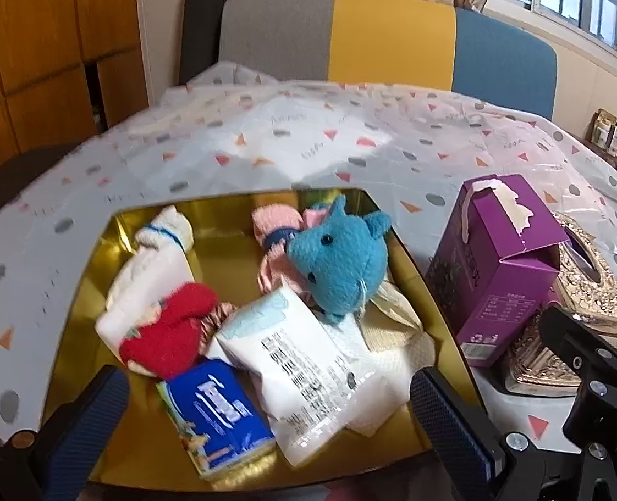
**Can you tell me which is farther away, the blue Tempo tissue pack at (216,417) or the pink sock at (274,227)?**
the pink sock

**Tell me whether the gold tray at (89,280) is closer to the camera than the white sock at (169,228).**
Yes

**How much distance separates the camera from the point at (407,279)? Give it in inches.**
Maybe 11.3 in.

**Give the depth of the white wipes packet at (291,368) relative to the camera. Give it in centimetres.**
It's 20.5 cm away.

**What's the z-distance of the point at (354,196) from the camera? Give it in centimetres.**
I'd estimate 37.3 cm.

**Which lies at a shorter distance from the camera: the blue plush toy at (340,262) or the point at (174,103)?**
The blue plush toy at (340,262) is the nearer one.

